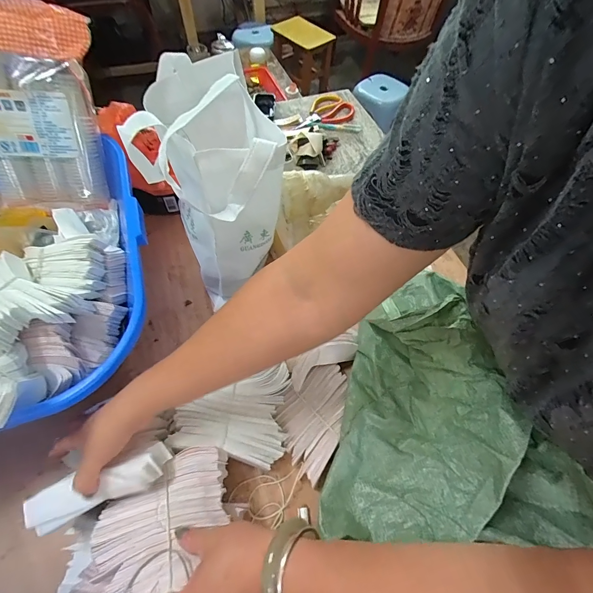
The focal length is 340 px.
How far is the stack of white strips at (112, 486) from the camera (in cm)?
38.5
